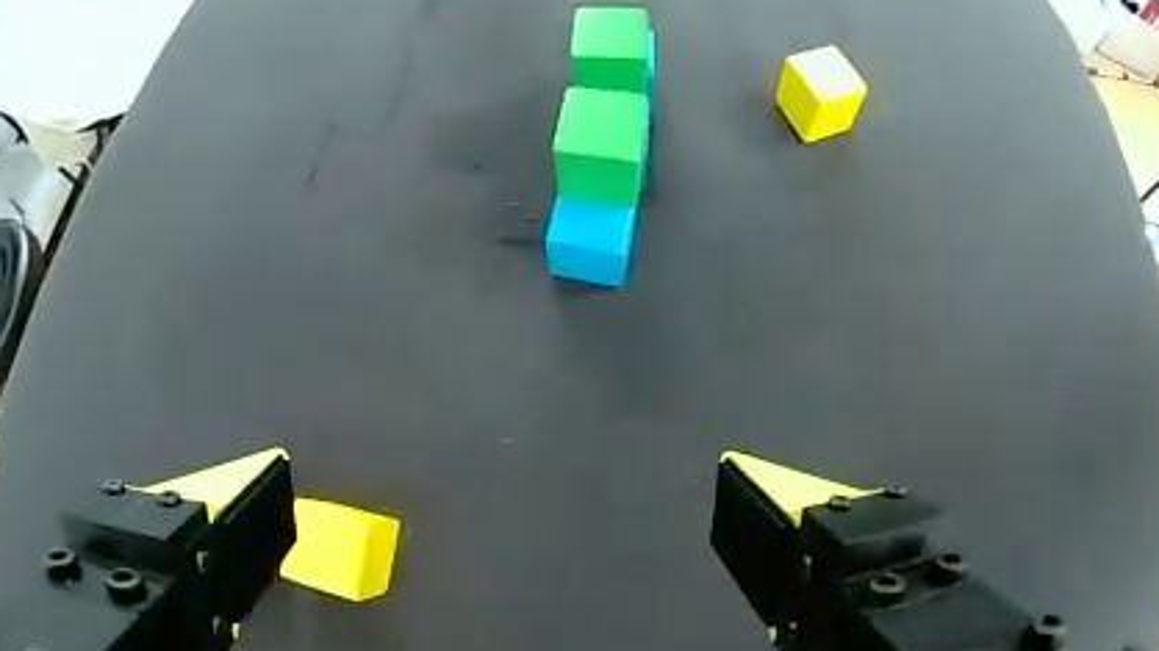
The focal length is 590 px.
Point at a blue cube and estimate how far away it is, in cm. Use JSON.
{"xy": [589, 234], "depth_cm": 21.3}
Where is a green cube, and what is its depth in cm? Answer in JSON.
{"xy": [600, 131], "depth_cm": 19.8}
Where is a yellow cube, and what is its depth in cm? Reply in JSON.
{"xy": [822, 90], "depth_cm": 22.5}
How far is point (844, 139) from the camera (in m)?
0.247
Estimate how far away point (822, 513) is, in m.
0.066
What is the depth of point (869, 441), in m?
0.186
